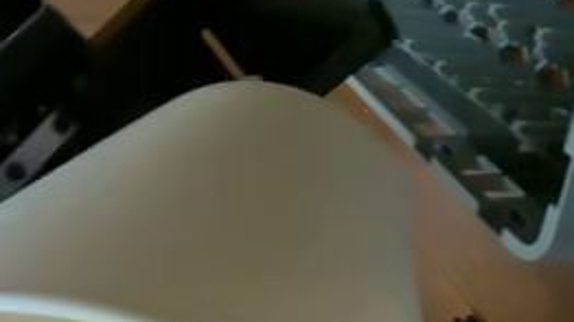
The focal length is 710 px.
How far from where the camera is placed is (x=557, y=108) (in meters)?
0.46

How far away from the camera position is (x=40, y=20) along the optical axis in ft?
0.73

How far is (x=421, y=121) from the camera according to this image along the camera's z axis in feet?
1.71

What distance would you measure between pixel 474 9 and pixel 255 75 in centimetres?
32.9

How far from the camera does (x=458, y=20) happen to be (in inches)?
23.44

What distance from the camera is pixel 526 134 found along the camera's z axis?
492mm

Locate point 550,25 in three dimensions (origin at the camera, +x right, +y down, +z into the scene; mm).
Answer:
(174, -90, 447)

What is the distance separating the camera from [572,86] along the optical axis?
1.482 ft

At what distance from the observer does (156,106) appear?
252mm

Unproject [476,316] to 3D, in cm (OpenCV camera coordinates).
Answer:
(16.6, 13.6, 59.9)

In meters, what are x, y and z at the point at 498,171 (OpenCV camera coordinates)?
(0.137, 0.007, 0.445)

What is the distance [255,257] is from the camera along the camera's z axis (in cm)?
7.7

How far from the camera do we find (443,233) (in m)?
0.66
